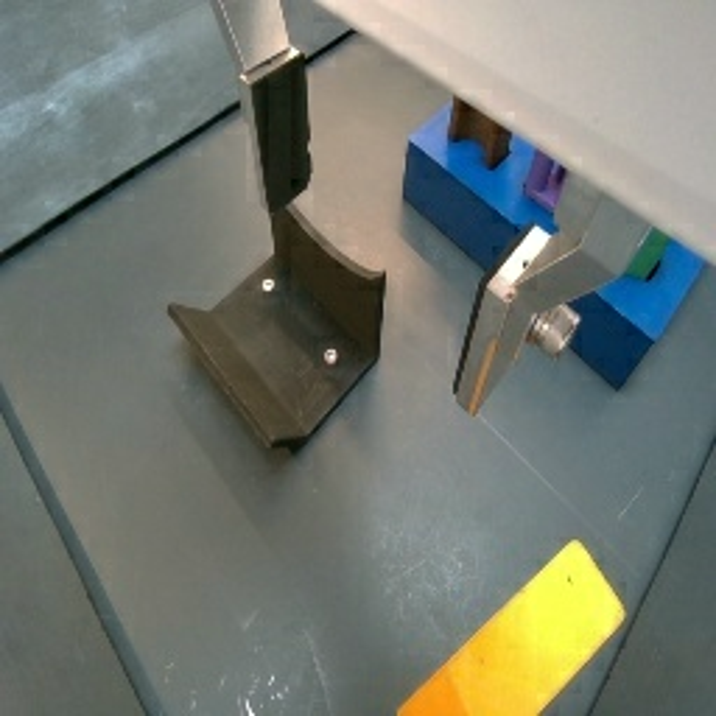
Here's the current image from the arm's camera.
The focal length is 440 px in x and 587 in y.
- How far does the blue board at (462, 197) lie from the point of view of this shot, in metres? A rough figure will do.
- approximately 0.37 metres
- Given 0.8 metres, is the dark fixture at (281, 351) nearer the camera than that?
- yes
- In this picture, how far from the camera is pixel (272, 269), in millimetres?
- approximately 376 millimetres
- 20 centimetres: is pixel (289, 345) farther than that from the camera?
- yes
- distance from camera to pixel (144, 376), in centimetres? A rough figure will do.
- approximately 34 centimetres
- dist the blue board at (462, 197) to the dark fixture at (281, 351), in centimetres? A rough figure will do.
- approximately 18 centimetres
